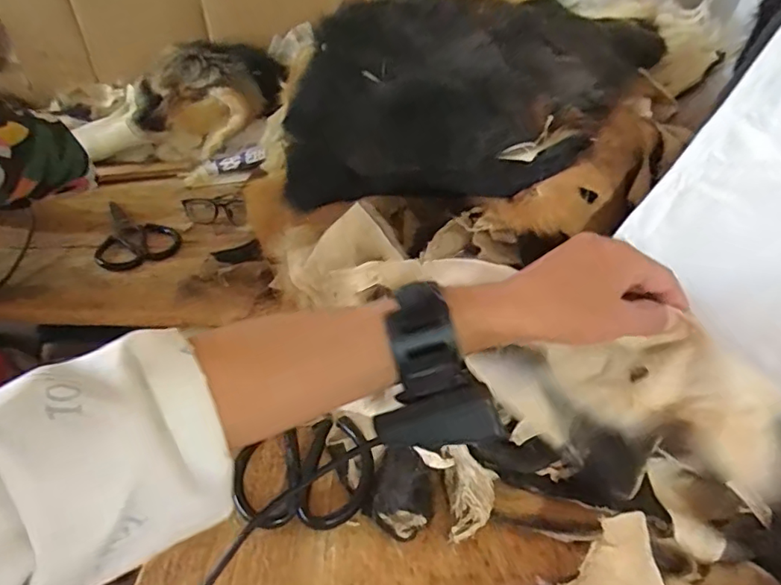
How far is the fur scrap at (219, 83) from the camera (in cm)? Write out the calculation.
Endpoints: (154, 131), (244, 43)
True size: about 25.3 cm
Apparent size = sqrt((244 - 154)^2 + (131 - 43)^2) = 126 px
Focal length: about 550 px
Depth = focal length * true size / apparent size = 550 * 25.3 / 126 = 110.4 cm
